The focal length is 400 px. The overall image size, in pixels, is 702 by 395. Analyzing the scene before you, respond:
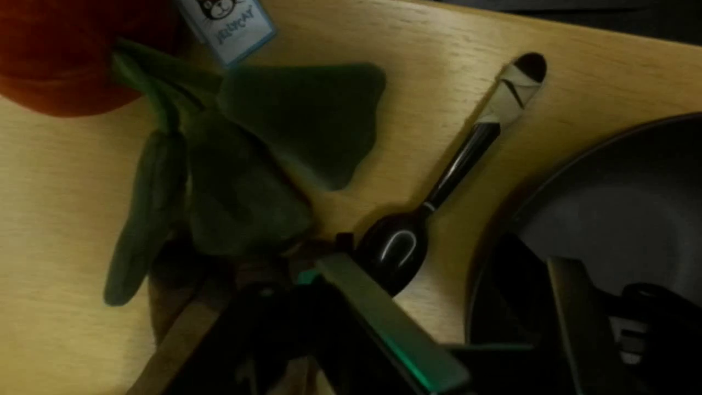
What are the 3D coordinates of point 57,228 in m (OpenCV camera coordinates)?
(-0.169, 0.017, 0.232)

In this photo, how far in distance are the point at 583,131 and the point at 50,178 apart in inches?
11.35

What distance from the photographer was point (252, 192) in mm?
211

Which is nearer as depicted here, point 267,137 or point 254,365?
point 254,365

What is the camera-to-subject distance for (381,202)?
8.73 inches

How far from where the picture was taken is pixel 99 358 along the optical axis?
25.3cm

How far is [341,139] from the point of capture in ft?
0.660

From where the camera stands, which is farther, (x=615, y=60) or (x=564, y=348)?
(x=615, y=60)

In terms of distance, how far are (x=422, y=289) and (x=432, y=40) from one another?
0.135 metres

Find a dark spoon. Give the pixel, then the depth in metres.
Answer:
(392, 249), 0.212 metres

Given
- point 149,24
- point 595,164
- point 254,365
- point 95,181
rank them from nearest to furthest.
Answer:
point 254,365
point 149,24
point 595,164
point 95,181

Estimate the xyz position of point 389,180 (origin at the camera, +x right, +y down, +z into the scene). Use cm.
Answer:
(2.0, -1.1, 21.8)

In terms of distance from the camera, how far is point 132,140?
21.8 cm

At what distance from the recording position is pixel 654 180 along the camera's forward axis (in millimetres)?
197

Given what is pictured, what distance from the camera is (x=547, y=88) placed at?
0.202 metres

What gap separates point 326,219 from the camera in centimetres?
22.5

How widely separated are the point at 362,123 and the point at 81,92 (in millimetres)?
121

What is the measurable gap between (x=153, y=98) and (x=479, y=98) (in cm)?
15.2
